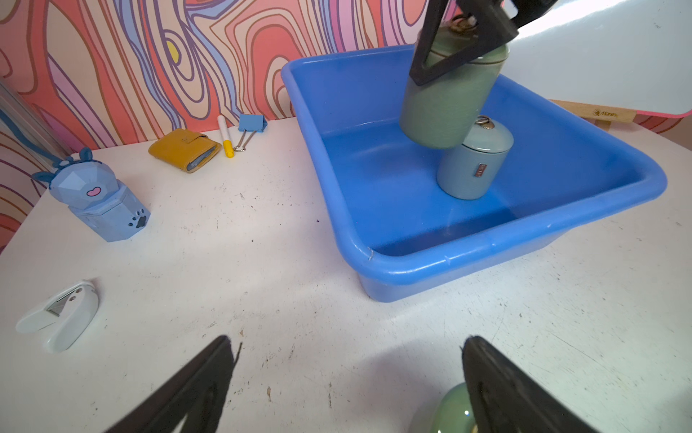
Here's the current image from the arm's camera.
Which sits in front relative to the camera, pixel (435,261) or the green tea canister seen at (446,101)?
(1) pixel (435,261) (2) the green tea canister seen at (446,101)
1
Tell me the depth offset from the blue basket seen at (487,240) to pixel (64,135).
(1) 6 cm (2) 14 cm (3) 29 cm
3
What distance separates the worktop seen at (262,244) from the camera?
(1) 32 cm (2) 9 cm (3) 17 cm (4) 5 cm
1
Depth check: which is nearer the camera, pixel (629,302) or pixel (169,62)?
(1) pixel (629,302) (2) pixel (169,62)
1
